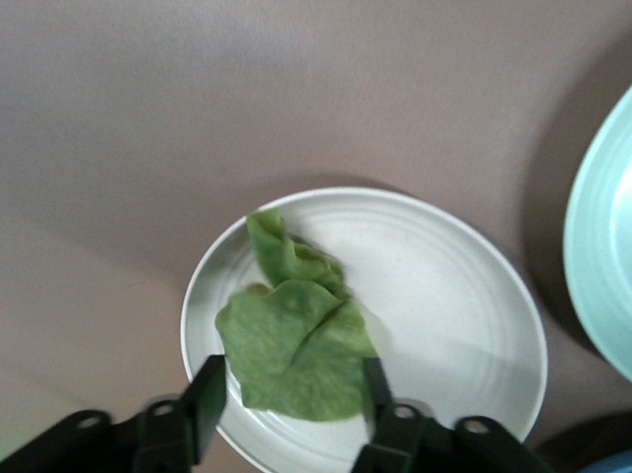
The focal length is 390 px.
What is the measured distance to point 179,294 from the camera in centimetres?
24.9

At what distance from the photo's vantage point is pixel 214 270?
0.21m

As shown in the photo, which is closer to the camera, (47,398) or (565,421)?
(565,421)

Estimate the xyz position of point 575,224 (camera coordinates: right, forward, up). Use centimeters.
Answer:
(11.1, 16.3, 0.5)

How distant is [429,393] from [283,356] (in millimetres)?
87

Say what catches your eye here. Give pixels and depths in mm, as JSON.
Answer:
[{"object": "crinkled green lettuce", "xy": [294, 343], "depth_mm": 216}, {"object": "pale beige plate", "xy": [445, 297], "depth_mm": 203}]

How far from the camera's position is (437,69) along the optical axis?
0.18 metres

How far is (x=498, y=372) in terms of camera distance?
0.20 meters

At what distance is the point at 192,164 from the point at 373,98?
0.11m

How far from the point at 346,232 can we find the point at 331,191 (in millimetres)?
30

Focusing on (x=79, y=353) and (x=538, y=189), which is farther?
(x=79, y=353)

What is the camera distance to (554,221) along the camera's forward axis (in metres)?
0.19

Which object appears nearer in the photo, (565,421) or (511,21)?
(511,21)

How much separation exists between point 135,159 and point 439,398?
0.23 meters

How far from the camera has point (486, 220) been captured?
19.6 centimetres

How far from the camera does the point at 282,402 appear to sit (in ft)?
0.78

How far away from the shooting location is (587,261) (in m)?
0.17

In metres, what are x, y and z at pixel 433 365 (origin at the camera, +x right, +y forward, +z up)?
(0.066, 0.216, -0.073)
